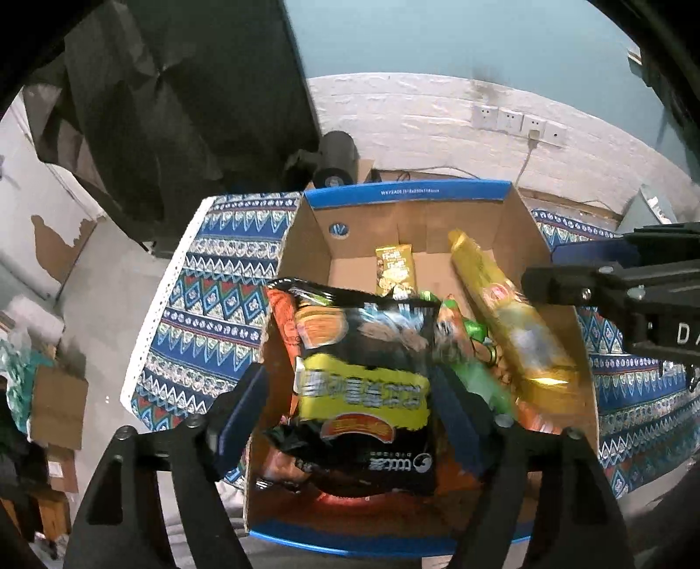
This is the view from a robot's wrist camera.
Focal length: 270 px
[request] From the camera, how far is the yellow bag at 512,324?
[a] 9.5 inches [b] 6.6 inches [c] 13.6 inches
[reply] [b] 6.6 inches
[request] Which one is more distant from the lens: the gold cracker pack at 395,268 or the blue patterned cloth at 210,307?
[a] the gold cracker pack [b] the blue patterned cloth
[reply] [b] the blue patterned cloth
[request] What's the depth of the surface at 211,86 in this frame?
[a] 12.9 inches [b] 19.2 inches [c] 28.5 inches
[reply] [a] 12.9 inches
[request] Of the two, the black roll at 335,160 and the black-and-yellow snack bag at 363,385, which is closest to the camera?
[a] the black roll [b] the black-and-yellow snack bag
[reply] [b] the black-and-yellow snack bag
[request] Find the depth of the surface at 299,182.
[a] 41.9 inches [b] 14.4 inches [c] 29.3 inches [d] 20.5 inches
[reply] [c] 29.3 inches
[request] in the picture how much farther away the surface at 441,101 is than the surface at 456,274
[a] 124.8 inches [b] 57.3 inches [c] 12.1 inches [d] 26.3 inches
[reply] [c] 12.1 inches
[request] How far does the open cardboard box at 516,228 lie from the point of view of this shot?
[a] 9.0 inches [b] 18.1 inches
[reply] [a] 9.0 inches
